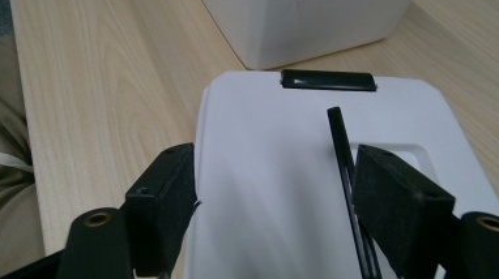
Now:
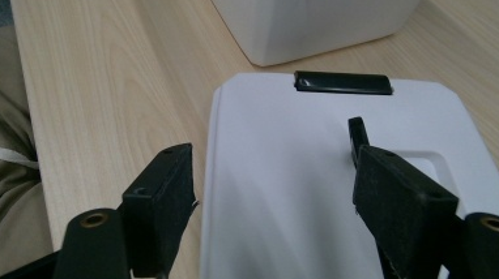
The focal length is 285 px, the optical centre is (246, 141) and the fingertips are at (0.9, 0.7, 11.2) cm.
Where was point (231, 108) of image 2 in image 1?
[219, 104]
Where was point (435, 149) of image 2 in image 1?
[418, 142]
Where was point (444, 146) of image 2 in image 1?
[427, 139]
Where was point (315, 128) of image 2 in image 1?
[300, 123]
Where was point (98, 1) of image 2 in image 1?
[95, 7]
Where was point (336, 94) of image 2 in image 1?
[321, 91]
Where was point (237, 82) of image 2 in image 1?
[225, 80]
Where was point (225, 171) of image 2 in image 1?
[211, 164]
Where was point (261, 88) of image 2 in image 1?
[250, 85]
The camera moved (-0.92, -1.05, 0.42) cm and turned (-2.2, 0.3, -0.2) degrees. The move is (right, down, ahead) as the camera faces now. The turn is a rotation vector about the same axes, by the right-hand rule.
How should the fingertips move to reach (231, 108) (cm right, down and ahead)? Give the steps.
Same point in image 1: (219, 104)
Lens distortion: small
Corrected for the turn = (219, 104) rotated by (2.2, -0.3, 0.2) degrees = (217, 93)
Shift in y = 93 - 108 = -15 px
Pixels from centre = 93 - 141 = -48 px
Depth = (focal length * move down - pixels from centre * move ahead) / shift = (285 * (-1.05) - (-48) * 0.42) / (-15) = (-299.25 - (-20.16)) / (-15) = -279.09 / (-15) = 18.6 cm
Right of the camera = (x - centre x) * depth / focal length = (231 - 246) * 18.6 / 285 = -1.0 cm
Down from the camera = (y - centre y) * depth / focal length = (108 - 141) * 18.6 / 285 = -2.2 cm
Offset = (right, down, depth) - fingertips = (-1.0, -2.2, 18.6) - (0.9, 0.7, 11.2) = (-1.9, -2.9, 7.4) cm
Between the fingers? no
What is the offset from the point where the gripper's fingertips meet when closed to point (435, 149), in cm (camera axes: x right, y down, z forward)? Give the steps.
Same point in image 1: (418, 142)
Lens distortion: small
Corrected for the turn = (418, 142) rotated by (2.2, -0.3, 0.2) degrees = (416, 132)
Shift in x = 416 - 435 = -19 px
Pixels from centre = 416 - 246 = 170 px
Depth = (focal length * move right - pixels from centre * move ahead) / shift = (285 * (-0.92) - 170 * 0.42) / (-19) = (-262.2 - 71.4) / (-19) = -333.6 / (-19) = 17.6 cm
Right of the camera = (x - centre x) * depth / focal length = (435 - 246) * 17.6 / 285 = 11.7 cm
Down from the camera = (y - centre y) * depth / focal length = (149 - 141) * 17.6 / 285 = 0.5 cm
Offset = (right, down, depth) - fingertips = (11.7, 0.5, 17.6) - (0.9, 0.7, 11.2) = (10.8, -0.2, 6.4) cm
Between the fingers? no
